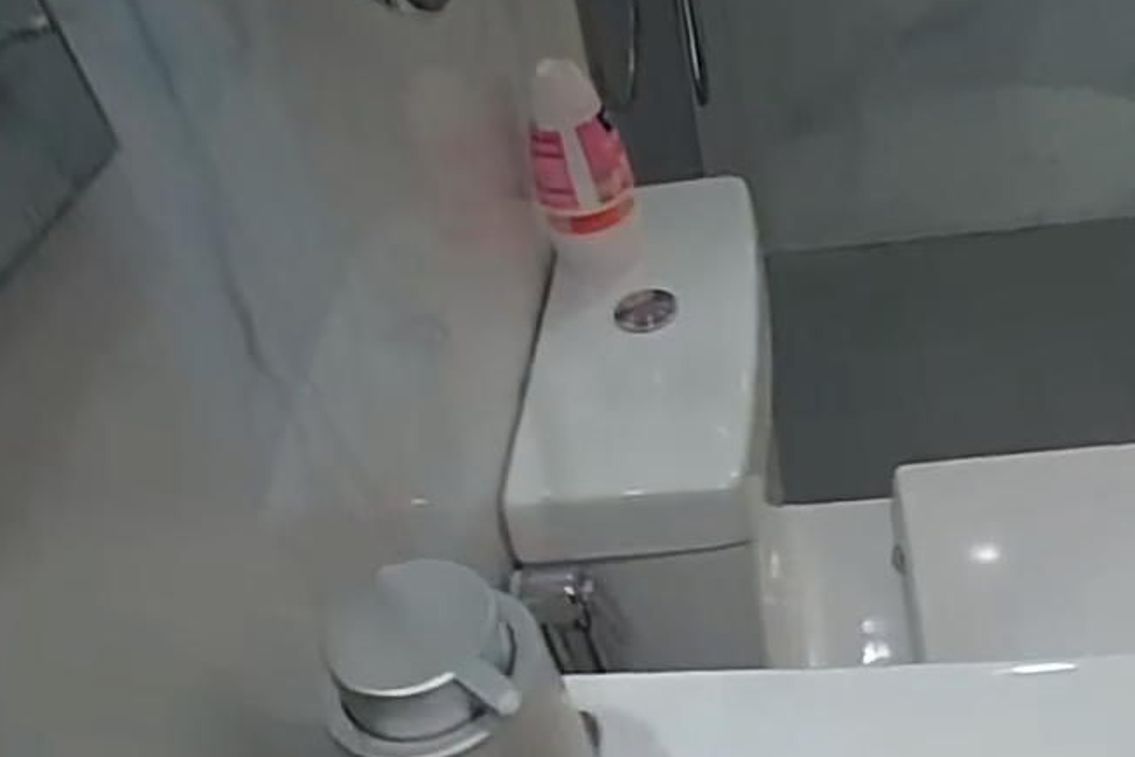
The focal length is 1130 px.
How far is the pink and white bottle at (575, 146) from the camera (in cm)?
83.0
